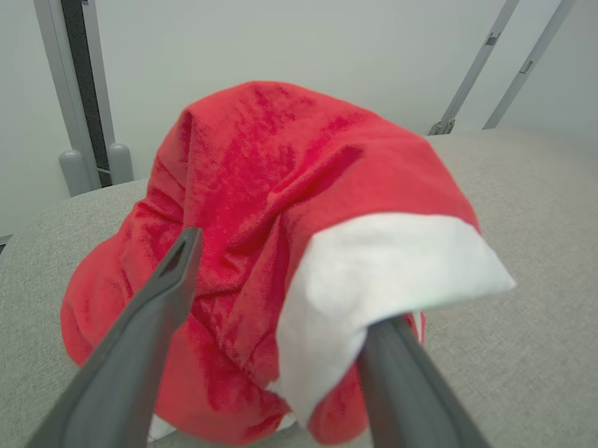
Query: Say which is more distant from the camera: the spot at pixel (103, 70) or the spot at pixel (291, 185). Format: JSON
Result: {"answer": "spot at pixel (103, 70)"}
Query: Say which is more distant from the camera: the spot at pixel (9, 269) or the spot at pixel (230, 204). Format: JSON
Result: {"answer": "spot at pixel (9, 269)"}
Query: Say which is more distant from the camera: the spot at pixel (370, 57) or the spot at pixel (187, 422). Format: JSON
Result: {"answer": "spot at pixel (370, 57)"}
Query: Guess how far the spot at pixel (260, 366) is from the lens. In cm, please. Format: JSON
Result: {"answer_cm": 11.2}
